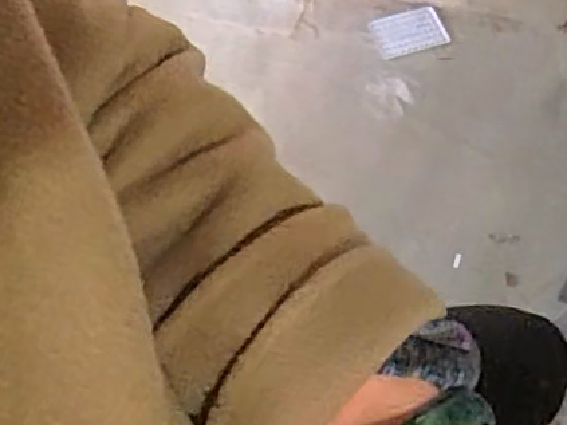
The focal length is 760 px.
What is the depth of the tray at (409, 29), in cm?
134.5
